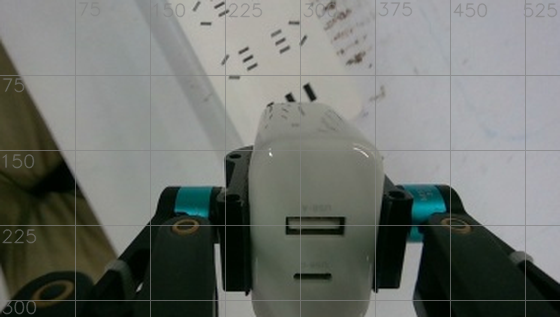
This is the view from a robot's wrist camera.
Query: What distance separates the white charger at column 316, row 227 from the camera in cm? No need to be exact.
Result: 8 cm.
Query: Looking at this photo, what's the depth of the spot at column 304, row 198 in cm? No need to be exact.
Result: 7 cm.
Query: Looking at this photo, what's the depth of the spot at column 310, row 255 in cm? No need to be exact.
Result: 8 cm.
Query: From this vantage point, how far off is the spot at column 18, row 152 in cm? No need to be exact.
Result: 40 cm.
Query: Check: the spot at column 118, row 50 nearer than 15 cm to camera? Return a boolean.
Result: False
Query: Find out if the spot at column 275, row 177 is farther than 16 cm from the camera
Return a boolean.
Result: False
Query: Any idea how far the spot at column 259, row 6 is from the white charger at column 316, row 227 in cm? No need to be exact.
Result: 19 cm.
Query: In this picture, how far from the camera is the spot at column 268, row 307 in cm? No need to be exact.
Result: 8 cm.
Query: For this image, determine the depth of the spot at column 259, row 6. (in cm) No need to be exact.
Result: 22 cm.
